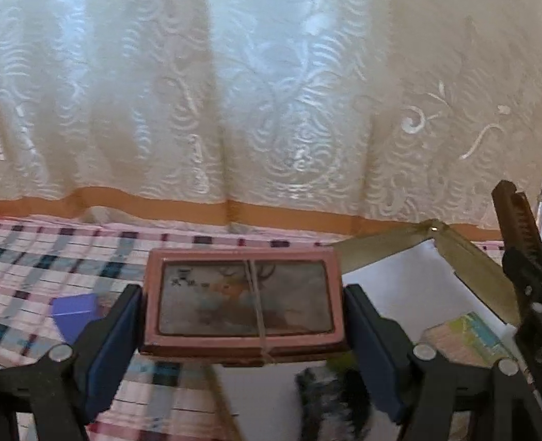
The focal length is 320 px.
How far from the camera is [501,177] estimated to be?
12.94 inches

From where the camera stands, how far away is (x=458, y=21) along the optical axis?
0.749 ft

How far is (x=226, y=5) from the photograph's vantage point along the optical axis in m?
0.239

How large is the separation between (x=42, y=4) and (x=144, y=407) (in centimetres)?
39.9

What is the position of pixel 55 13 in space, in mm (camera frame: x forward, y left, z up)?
(230, 232, 228)

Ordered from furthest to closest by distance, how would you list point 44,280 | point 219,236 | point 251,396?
point 219,236 > point 44,280 > point 251,396

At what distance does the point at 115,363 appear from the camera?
7.9 centimetres

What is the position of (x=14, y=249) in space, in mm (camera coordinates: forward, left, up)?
(287, 306, -39)

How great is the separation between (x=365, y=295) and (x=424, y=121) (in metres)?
0.266

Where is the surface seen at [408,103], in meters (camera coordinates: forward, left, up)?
(0.290, -0.145, 0.119)

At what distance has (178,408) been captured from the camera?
0.604ft

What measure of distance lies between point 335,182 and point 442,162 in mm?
132

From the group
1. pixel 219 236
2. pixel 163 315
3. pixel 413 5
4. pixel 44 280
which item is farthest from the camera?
pixel 219 236

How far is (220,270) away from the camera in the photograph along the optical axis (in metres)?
0.111

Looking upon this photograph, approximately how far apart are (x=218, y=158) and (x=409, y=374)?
0.287 metres

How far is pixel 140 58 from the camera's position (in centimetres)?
24.8

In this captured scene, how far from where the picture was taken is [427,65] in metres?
0.264

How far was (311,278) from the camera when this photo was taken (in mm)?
113

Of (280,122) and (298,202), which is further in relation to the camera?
(298,202)

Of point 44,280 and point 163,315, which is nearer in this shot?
point 163,315

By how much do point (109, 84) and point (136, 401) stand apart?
297 mm

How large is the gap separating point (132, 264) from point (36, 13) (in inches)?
11.87
